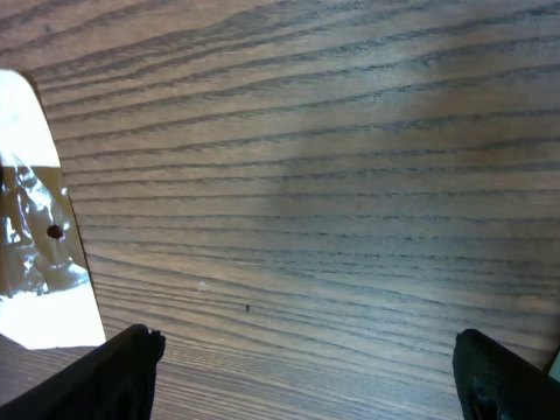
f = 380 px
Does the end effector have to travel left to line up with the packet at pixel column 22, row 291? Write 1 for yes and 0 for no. 1
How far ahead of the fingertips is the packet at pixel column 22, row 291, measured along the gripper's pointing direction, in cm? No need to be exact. The along-axis distance from the fingertips to the packet at pixel column 22, row 291 works out to 11 cm.
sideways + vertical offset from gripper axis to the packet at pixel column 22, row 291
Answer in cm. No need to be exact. To line the gripper up with the packet at pixel column 22, row 291 in its own frame, it should move 18 cm to the left and 7 cm down.
